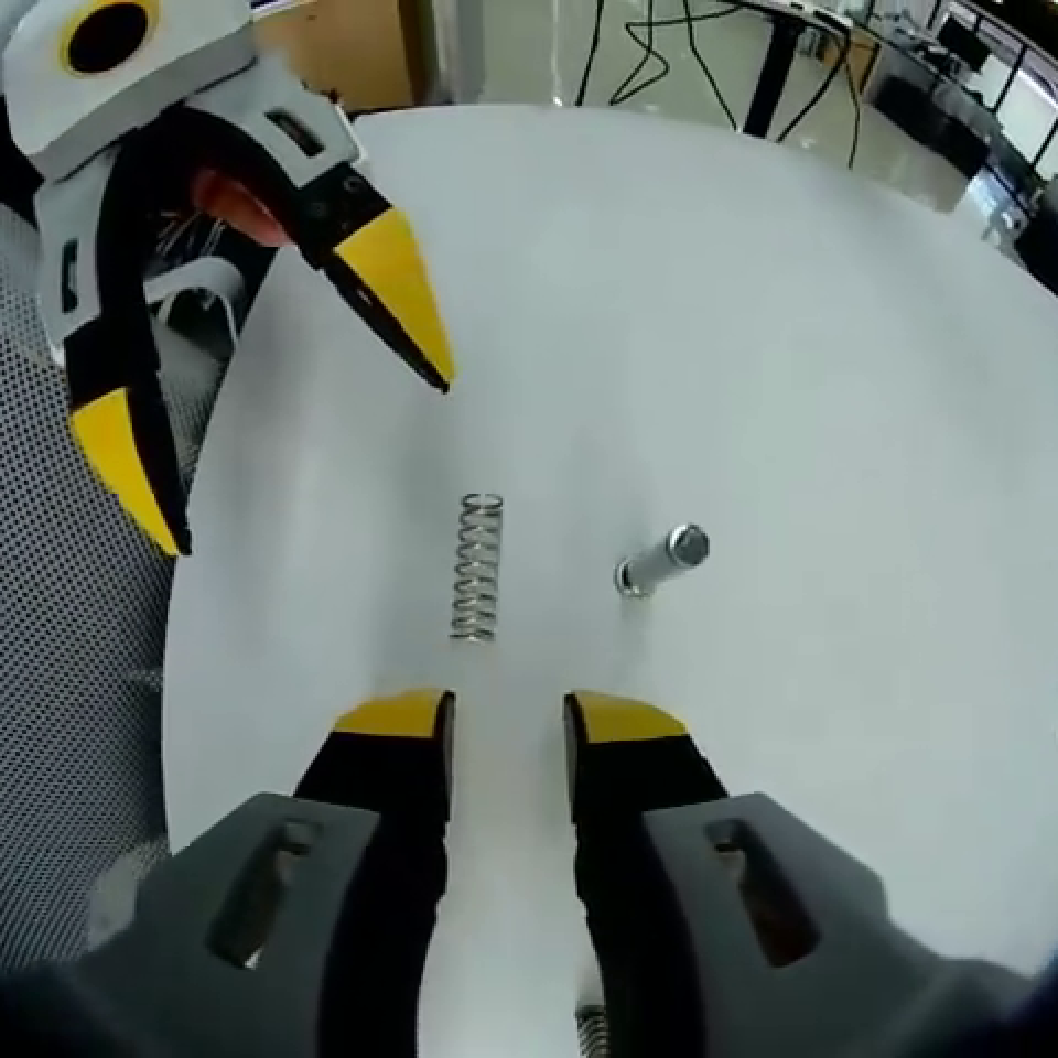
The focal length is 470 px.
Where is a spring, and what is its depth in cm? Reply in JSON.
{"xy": [479, 527], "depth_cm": 17.8}
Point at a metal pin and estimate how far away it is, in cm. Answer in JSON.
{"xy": [684, 549], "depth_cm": 11.3}
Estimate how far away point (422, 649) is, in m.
0.163
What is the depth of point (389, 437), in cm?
19.3
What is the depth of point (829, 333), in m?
0.211
